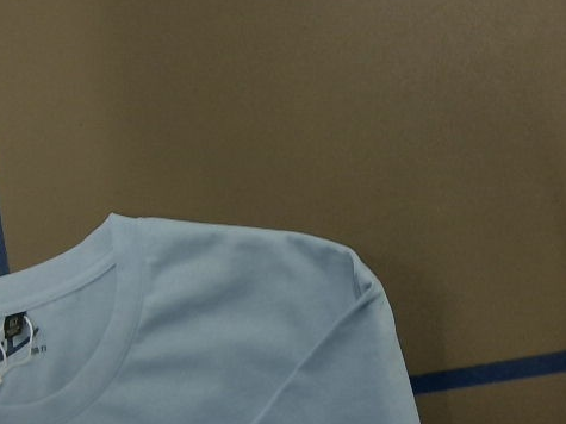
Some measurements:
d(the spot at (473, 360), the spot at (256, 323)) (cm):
11.3
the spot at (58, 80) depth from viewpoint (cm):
34.6
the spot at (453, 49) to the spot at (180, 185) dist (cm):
16.8
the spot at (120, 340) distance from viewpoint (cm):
32.2
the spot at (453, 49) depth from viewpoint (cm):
28.9
